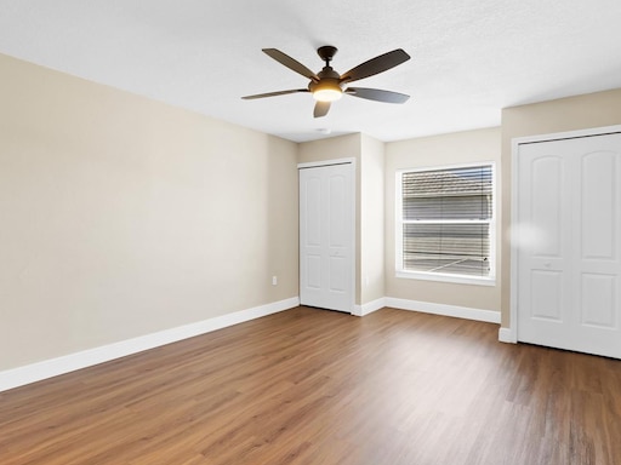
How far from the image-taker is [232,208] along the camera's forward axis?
15.9 feet

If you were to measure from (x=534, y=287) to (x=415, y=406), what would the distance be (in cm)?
217

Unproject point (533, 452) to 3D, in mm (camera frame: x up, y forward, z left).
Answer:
(-1243, 2182, -1256)

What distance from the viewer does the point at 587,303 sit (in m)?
3.75

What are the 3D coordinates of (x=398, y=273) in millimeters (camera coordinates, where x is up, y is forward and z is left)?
(-615, 5772, -1334)

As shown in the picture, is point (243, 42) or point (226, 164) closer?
point (243, 42)

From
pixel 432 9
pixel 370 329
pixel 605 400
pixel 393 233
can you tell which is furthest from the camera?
pixel 393 233

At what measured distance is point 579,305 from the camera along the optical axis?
380cm

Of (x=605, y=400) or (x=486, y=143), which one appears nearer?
(x=605, y=400)

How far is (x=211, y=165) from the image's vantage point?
179 inches

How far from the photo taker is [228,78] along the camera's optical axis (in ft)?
10.7

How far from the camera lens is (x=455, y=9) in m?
2.25

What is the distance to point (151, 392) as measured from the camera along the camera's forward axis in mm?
2890

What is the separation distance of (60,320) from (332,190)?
144 inches

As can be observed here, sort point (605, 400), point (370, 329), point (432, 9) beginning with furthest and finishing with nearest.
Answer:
point (370, 329), point (605, 400), point (432, 9)

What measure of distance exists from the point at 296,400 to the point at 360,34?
104 inches

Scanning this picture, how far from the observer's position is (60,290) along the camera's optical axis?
3184 millimetres

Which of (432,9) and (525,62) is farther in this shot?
(525,62)

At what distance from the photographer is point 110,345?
3557mm

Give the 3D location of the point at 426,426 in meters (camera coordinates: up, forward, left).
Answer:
(-1.24, 2.44, -0.74)

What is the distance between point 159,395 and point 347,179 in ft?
11.9

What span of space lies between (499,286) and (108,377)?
4.54 m

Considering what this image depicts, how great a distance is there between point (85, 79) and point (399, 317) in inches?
178
